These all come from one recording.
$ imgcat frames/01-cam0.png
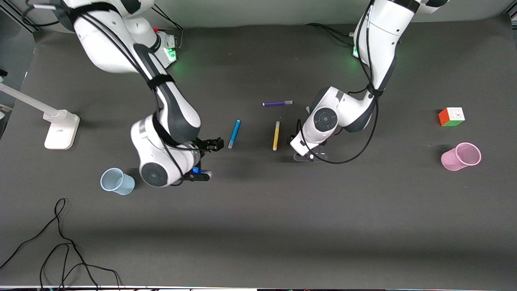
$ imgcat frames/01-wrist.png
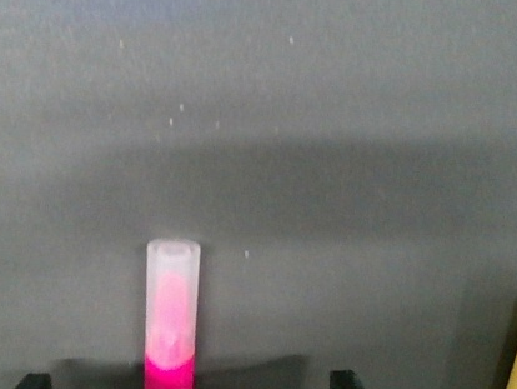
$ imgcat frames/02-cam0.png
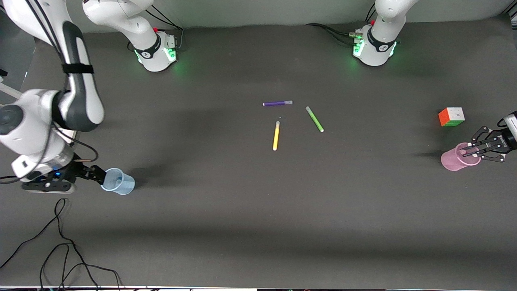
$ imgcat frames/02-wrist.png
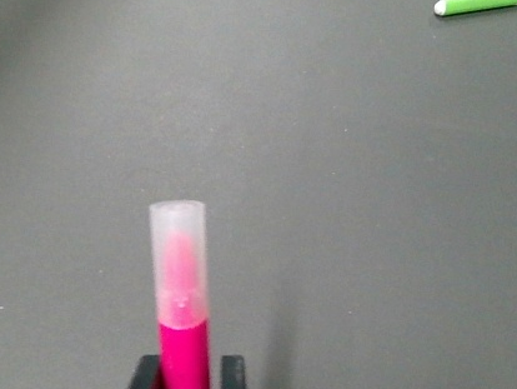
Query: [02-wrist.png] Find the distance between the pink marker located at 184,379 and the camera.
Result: 136 millimeters.
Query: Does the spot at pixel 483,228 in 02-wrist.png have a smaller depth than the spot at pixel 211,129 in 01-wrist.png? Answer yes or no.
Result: No.
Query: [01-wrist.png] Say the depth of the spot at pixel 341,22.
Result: 137 millimeters.
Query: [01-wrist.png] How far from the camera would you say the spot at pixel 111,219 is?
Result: 142 millimeters.
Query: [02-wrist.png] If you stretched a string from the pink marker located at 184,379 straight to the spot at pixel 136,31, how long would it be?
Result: 420 millimeters.
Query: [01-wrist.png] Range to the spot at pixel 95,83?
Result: 132 millimeters.
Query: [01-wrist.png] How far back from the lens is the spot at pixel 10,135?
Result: 132 millimeters.
